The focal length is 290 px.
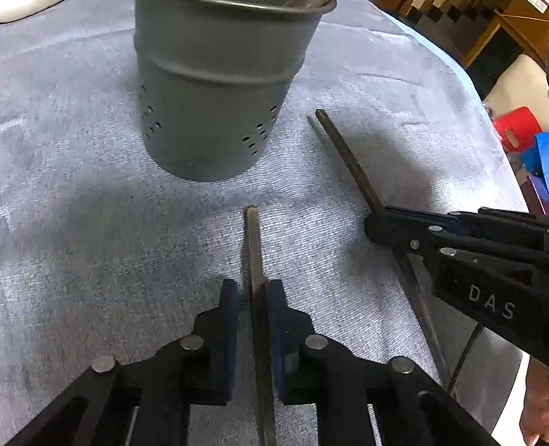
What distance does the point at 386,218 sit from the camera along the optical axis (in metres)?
0.15

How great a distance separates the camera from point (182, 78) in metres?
0.09

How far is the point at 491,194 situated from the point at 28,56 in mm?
474

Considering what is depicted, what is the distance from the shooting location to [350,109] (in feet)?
0.70

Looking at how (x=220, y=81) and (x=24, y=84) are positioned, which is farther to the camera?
(x=24, y=84)

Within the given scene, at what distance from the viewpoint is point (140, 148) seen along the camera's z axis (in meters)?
0.14

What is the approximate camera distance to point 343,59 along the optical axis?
25.3 centimetres

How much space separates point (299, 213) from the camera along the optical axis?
0.16 meters

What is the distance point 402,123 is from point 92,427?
0.28 metres

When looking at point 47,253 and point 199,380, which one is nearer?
point 199,380

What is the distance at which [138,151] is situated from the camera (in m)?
0.14

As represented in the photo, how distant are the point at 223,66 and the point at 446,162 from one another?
0.23m

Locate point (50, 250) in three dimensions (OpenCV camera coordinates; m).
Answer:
(-0.109, 0.014, 0.106)

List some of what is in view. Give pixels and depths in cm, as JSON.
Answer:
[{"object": "grey perforated metal utensil holder", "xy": [222, 83], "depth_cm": 9.0}, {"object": "flat metal utensil handle", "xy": [254, 264], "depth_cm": 13.5}, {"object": "pale grey-blue tablecloth", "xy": [18, 184], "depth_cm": 11.1}]

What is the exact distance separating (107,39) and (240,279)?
0.752 ft

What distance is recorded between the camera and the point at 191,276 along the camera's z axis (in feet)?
0.41

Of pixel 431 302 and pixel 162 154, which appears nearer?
pixel 162 154

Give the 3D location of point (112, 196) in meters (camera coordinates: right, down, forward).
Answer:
(-0.083, -0.014, 0.129)
